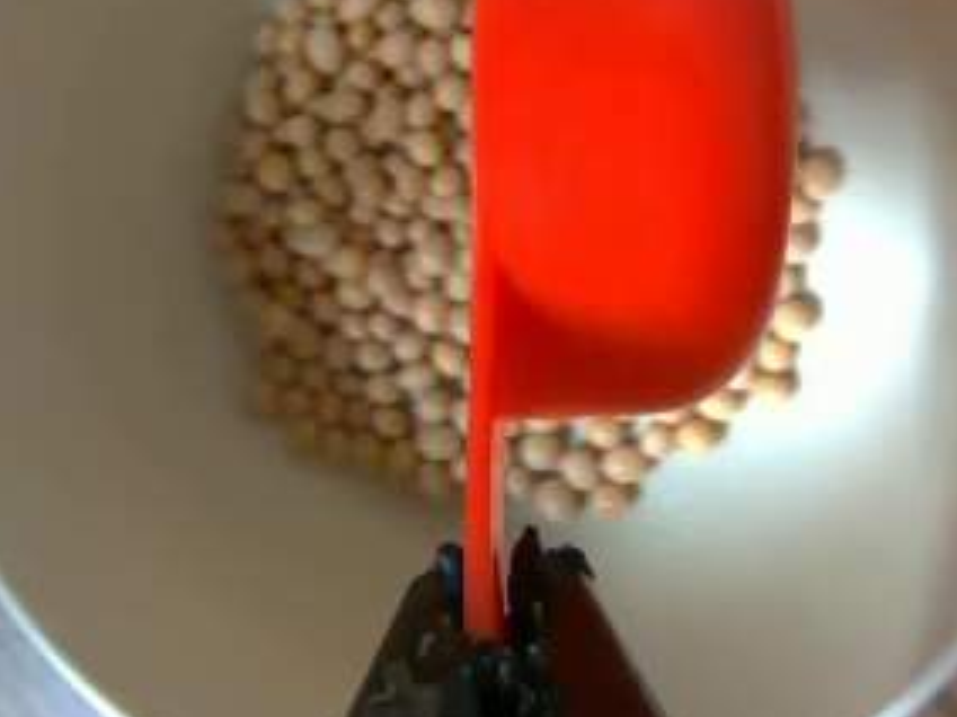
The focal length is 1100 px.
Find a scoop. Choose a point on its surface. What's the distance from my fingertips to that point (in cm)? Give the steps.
Where the fingertips would meet: at (464, 661), depth ≈ 9.5 cm
Scoop: at (630, 38), depth ≈ 8.8 cm
Ahead = object depth − fingertip depth = 8.8 − 9.5 = -0.7 cm
Right of the fingertips ≈ 1.3 cm
Down from the fingertips ≈ -5.2 cm
Distance = √(ahead² + right² + down²) = √((-0.7)² + 1.3² + (-5.2)²) = 5.4 cm
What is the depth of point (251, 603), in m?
0.179
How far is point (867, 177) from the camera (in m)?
0.180
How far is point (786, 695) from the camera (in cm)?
14.3
